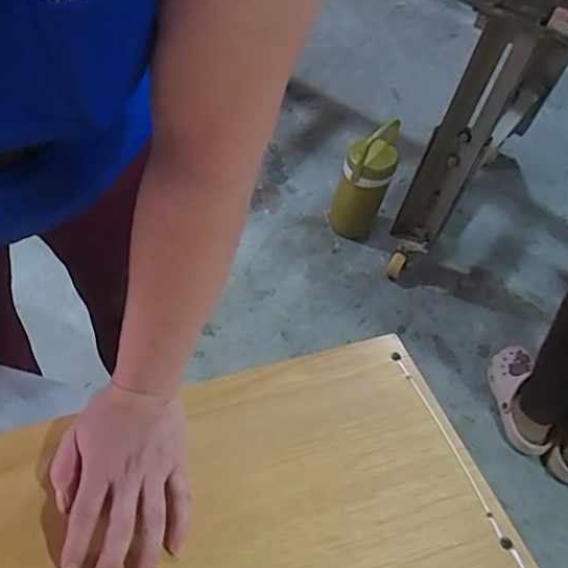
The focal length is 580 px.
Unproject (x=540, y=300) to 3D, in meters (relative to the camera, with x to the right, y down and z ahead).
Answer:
(0.613, 0.042, 1.516)

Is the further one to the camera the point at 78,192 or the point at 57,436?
the point at 57,436

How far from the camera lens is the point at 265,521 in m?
0.443

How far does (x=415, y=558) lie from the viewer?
1.456 feet

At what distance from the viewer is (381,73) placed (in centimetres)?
201.7

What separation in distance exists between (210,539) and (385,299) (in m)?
1.083

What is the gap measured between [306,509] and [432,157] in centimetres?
99.2

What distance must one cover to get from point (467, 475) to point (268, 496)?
0.546 ft

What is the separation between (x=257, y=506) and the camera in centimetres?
44.8

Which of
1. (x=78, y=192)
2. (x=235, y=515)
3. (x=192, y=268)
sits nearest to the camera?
(x=192, y=268)

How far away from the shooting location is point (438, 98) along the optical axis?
74.27 inches

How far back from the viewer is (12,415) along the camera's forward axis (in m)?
0.521

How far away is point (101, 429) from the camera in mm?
420

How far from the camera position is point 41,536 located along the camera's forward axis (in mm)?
400

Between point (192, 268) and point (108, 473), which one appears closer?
point (192, 268)

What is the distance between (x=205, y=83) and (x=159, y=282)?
0.140m

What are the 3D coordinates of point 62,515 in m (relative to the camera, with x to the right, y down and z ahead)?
(-0.166, 0.172, 0.409)

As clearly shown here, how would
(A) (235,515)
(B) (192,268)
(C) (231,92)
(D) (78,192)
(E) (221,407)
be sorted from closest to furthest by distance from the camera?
(C) (231,92)
(B) (192,268)
(D) (78,192)
(A) (235,515)
(E) (221,407)

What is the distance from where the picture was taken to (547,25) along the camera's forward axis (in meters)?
0.982

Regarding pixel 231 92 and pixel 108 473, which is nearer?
pixel 231 92

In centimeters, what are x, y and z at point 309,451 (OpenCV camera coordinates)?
(1.9, 14.0, 48.7)

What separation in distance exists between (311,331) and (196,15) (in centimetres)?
116.1

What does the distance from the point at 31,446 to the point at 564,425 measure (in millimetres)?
1068
